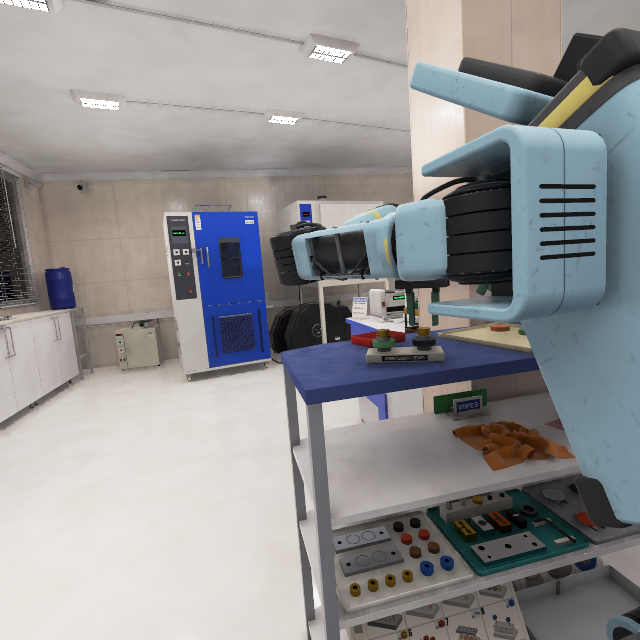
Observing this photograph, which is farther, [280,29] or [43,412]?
[43,412]

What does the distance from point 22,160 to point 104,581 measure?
16.294 feet

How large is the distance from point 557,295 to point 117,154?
17.451 feet

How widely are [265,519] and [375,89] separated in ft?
11.362

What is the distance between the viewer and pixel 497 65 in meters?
0.547

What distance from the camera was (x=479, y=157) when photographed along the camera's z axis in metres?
0.382

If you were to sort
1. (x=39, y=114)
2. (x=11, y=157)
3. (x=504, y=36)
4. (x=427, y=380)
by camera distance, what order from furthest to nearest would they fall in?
1. (x=11, y=157)
2. (x=39, y=114)
3. (x=504, y=36)
4. (x=427, y=380)

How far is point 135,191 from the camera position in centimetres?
533.3

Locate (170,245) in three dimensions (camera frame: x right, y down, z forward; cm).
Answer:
(-159.1, -79.3, 406.1)

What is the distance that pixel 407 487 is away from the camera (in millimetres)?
844

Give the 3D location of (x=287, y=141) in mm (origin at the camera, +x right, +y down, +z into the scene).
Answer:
(-387, -2124, 4541)

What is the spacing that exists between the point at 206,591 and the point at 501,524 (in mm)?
1067

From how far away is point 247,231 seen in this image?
4.371 metres

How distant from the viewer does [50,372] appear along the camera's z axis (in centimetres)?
401.4

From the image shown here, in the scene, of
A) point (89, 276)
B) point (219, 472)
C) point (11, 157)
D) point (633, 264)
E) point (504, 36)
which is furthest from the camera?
point (89, 276)

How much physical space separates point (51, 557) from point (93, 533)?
171 mm

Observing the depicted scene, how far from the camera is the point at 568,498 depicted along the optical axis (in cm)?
111.9

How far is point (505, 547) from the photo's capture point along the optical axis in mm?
932

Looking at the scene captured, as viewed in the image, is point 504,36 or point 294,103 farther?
point 294,103

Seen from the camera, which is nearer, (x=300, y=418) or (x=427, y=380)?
(x=427, y=380)

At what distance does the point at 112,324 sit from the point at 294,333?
2700mm

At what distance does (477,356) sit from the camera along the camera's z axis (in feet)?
2.829

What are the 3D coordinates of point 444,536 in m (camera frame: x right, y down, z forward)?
(0.329, 0.572, 1.008)
